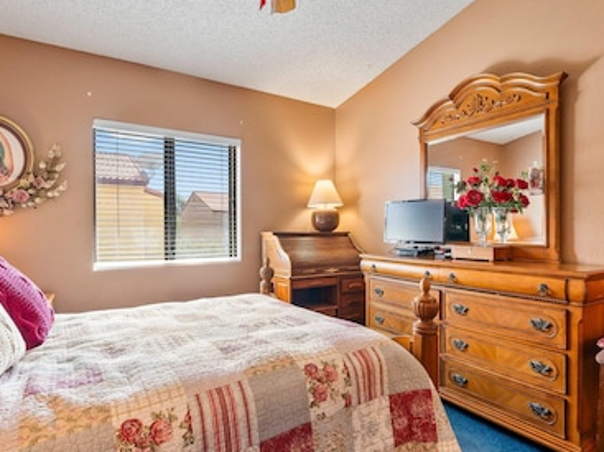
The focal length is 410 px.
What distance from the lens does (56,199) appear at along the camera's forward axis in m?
3.03

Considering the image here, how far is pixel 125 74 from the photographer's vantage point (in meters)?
3.25

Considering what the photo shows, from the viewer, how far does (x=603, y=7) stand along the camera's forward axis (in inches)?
82.6

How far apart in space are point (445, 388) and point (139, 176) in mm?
2765

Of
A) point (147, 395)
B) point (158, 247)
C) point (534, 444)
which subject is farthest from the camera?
point (158, 247)

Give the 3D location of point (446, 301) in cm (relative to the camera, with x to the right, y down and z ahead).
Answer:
(90, 47, 246)

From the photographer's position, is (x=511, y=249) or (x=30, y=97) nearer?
(x=511, y=249)

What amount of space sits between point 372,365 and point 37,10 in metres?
2.88

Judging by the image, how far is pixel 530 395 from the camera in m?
2.04

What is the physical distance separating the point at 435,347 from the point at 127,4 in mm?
2691

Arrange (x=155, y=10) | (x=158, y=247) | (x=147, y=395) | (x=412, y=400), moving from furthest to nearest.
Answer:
(x=158, y=247), (x=155, y=10), (x=412, y=400), (x=147, y=395)

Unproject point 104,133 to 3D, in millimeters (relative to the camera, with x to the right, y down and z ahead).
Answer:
(-1501, -712, 3241)

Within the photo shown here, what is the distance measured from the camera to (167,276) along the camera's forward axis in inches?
135

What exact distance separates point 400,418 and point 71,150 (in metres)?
2.84

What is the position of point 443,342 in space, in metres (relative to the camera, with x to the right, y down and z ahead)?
(0.90, 0.73, 2.50)

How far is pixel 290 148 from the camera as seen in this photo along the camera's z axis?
13.1ft

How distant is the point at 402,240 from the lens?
3.19 metres

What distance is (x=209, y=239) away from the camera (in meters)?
3.70

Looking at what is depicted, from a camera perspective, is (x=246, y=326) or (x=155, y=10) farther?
(x=155, y=10)

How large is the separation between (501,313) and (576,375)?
44 cm

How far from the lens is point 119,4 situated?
2607 millimetres

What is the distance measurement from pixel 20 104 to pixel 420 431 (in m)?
3.17

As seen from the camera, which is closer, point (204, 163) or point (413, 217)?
point (413, 217)
